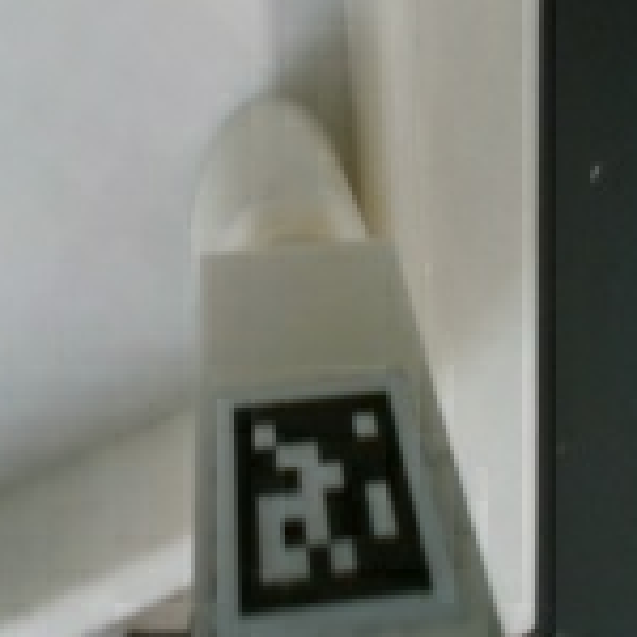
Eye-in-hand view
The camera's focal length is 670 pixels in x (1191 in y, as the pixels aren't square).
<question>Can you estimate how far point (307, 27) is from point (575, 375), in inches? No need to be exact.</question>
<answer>3 inches</answer>
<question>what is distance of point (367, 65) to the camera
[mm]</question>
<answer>120 millimeters</answer>
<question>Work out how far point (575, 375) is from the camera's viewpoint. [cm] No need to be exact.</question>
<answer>17 centimeters</answer>
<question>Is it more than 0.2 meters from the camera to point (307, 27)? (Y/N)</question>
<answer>N</answer>
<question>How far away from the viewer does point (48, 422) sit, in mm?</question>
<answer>141 millimeters</answer>
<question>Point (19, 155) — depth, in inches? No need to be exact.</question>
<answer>5 inches</answer>
